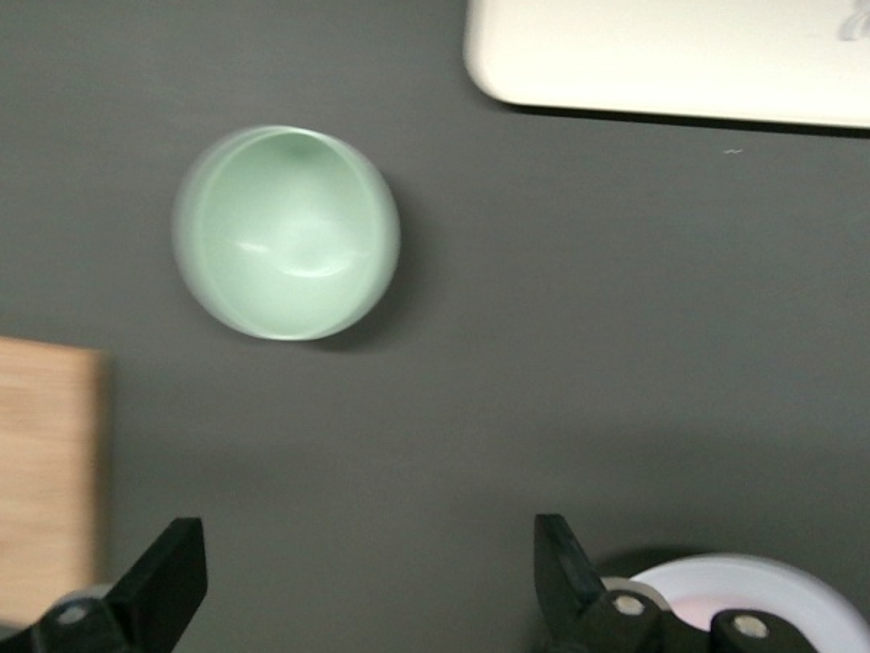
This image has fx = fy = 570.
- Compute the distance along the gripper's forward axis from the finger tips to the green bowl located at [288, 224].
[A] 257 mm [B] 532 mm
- A
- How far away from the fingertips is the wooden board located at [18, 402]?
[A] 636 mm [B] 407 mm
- B
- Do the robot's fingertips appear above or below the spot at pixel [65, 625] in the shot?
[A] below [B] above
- B
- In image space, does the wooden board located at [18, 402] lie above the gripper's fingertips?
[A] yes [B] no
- A
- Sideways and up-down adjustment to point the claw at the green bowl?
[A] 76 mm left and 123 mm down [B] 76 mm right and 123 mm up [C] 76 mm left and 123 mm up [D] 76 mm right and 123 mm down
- C
